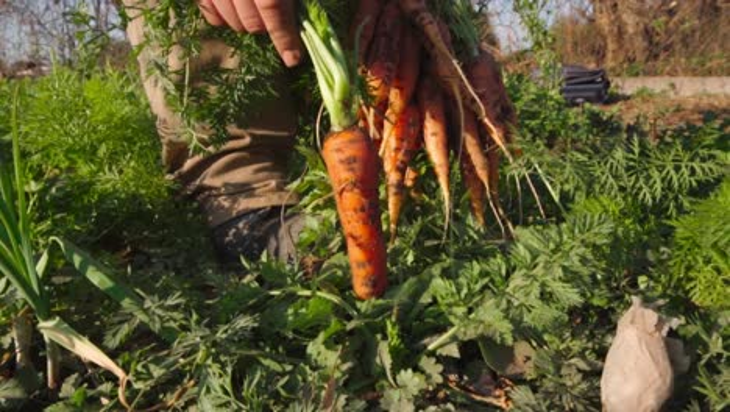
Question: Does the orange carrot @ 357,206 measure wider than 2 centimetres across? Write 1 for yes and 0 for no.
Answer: 1

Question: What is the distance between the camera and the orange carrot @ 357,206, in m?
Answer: I'd say 0.968 metres.

